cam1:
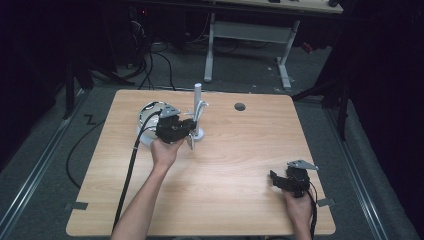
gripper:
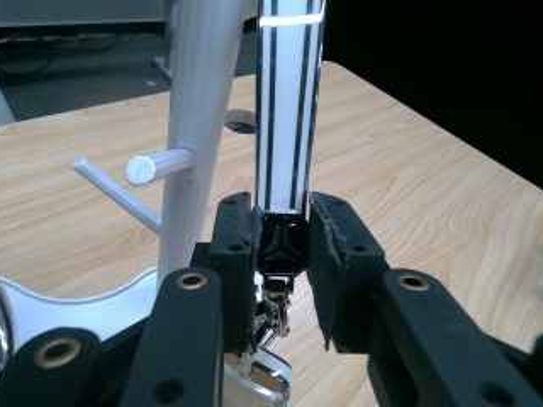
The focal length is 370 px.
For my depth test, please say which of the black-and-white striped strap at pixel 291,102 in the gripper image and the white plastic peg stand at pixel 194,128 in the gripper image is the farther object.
white plastic peg stand
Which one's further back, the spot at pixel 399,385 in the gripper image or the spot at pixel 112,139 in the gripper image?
spot at pixel 112,139 in the gripper image
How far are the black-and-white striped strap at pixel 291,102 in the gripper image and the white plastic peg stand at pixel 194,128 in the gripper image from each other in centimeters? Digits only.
4.6
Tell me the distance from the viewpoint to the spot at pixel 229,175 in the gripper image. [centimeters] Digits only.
34.0
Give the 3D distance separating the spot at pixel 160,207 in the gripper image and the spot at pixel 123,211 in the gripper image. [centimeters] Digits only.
2.9
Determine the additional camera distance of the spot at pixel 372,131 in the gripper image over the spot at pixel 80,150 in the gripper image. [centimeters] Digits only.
14.6
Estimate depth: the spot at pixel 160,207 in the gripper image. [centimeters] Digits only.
29.4
